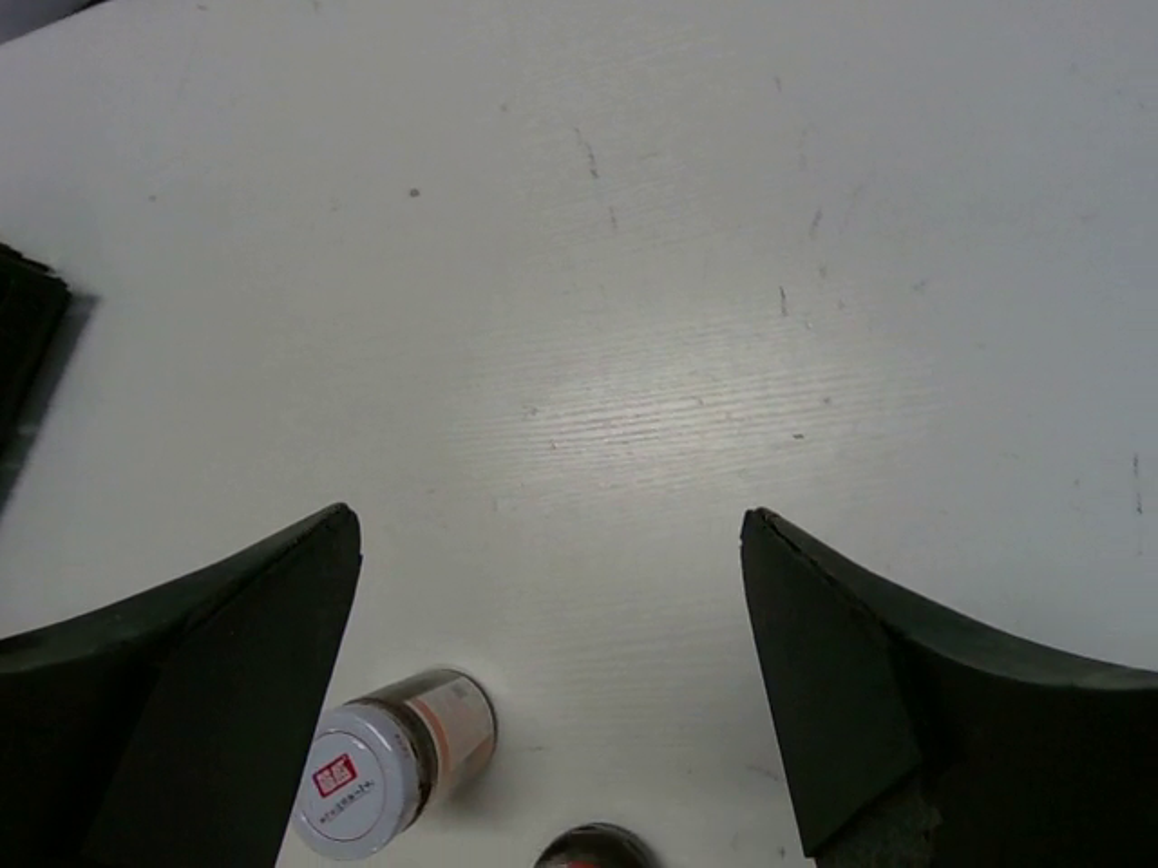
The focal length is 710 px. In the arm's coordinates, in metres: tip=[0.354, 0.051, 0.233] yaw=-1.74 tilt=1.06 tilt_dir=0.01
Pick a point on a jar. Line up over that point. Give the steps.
Jar: pixel (391, 751)
Spot straight below the gripper: (700, 540)
Offset right in the image ~ -0.115 m
Offset up in the image ~ -0.089 m
Image right, in the arm's axes = (cos(yaw), sin(yaw)) = (cos(-1.74), sin(-1.74)) = (-0.168, -0.986)
Image up, in the arm's axes = (-sin(yaw), cos(yaw)) = (0.986, -0.168)
Move = offset right * image right + offset up * image up = -0.115 * (-0.168, -0.986) + (-0.089) * (0.986, -0.168) = (-0.068, 0.128) m
Target = tip + move = (0.354, 0.051) + (-0.068, 0.128) = (0.286, 0.179) m
Length of the move = sqrt((-0.068)**2 + 0.128**2) = 0.145 m
Lined up before moving (within 0.02 m)? 0.145 >= 0.02, so no
